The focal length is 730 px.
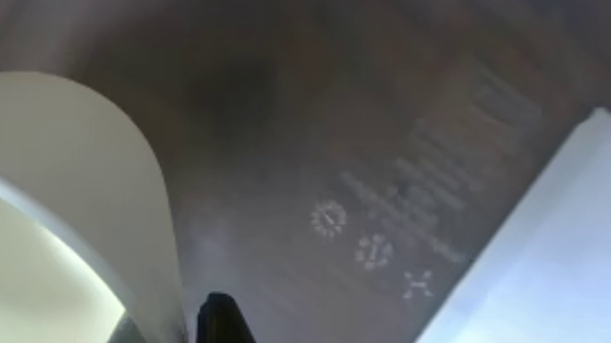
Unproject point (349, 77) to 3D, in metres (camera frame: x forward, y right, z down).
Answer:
(0.200, 0.011, -0.026)

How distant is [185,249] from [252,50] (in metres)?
0.057

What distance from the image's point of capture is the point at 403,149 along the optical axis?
20.3 centimetres

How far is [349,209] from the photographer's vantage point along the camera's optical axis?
0.204m

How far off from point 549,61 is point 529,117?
0.62 inches

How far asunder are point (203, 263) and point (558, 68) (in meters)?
0.108

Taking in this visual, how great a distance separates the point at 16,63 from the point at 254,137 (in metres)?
0.069

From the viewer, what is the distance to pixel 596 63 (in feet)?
0.679

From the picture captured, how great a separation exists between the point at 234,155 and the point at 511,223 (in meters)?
0.075

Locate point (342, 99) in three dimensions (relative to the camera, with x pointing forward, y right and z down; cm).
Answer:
(20.0, 0.9, -2.0)

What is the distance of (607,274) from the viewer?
0.213m

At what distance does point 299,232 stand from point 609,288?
3.25 inches

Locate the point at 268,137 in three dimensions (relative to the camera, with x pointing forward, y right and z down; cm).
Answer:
(19.9, -1.1, -0.9)

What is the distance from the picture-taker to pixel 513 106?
20.5 centimetres

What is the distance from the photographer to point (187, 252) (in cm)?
20.0

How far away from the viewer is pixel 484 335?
0.692 feet

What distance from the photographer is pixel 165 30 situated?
193 millimetres

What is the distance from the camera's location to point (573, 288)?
0.696ft
